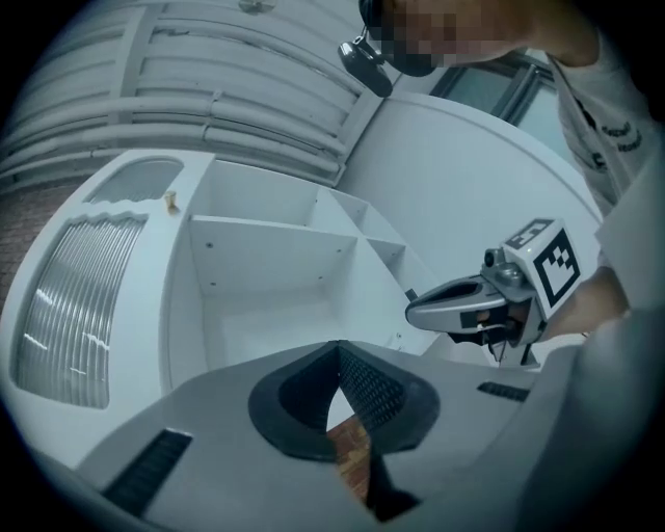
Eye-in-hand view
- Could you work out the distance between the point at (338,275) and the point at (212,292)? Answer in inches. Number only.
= 14.6
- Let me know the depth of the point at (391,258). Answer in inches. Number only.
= 25.3
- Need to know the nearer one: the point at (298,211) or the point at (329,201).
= point at (329,201)
